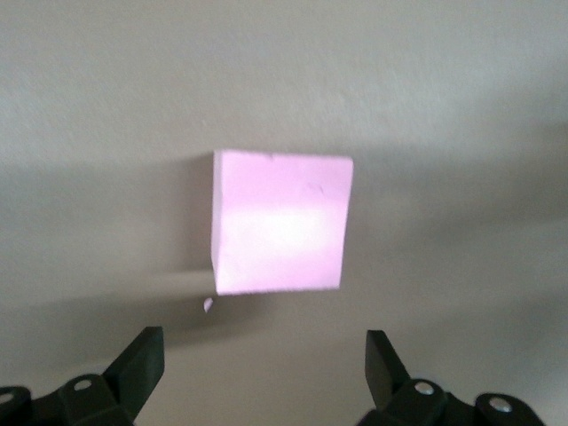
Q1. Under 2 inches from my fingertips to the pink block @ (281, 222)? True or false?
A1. False.

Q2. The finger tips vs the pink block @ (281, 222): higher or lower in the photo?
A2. Lower.

